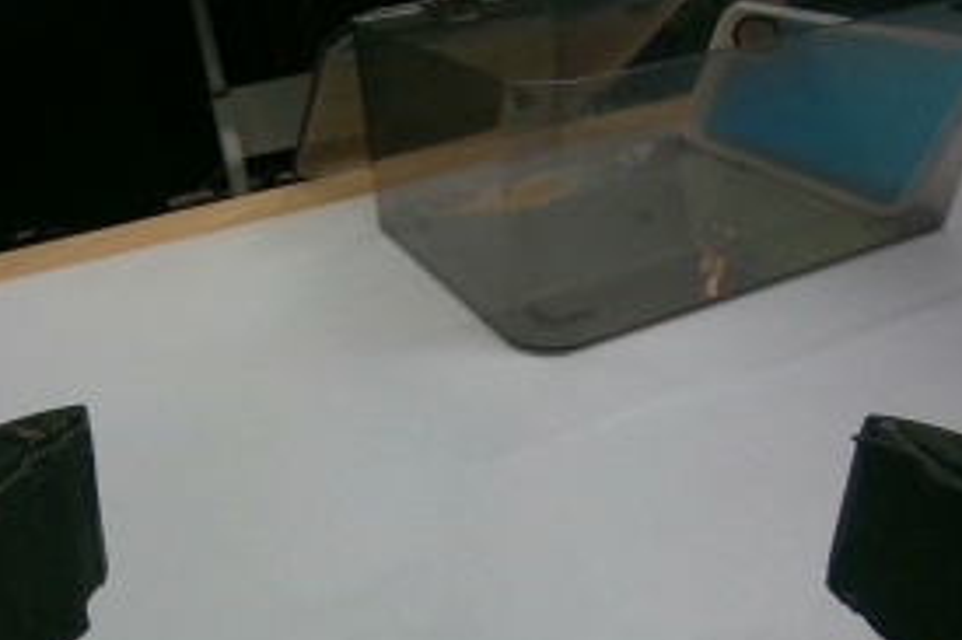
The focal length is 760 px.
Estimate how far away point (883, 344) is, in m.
0.274
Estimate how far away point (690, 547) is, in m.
0.207
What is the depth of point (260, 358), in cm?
30.6
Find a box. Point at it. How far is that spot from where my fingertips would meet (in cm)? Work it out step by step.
Where the fingertips would meet: at (460, 463), depth ≈ 11.4 cm
Box: at (648, 148), depth ≈ 25.1 cm
Forward = object depth - fingertip depth = 25.1 - 11.4 = 13.7 cm
Right of the fingertips ≈ 7.4 cm
Down from the fingertips ≈ -9.5 cm
Straight-line distance = √(forward² + right² + down²) = √(13.7² + 7.4² + (-9.5)²) = 18.2 cm
